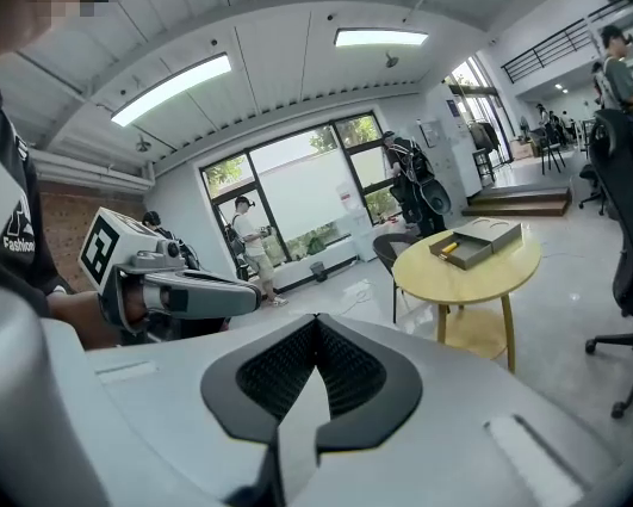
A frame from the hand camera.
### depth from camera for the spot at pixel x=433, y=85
About 226.3 cm

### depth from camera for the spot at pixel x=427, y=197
About 188.0 cm

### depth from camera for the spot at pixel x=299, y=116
About 247.2 cm

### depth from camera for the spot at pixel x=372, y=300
About 184.0 cm

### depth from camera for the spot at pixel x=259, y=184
About 285.4 cm

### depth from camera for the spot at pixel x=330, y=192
About 305.4 cm

